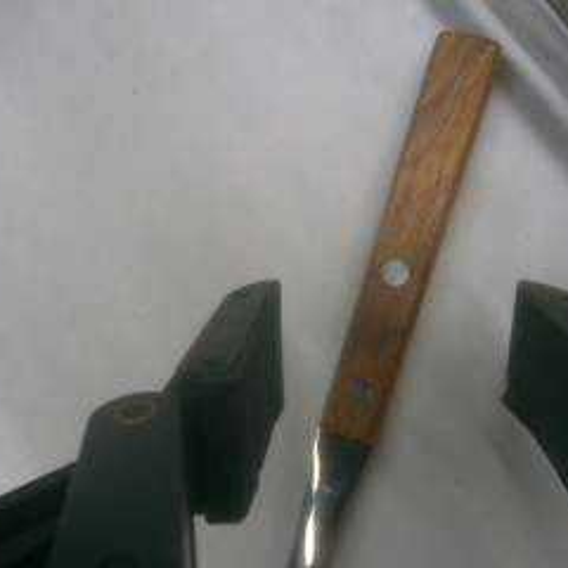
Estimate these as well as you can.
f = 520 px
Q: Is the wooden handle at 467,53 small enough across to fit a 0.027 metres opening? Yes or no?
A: yes
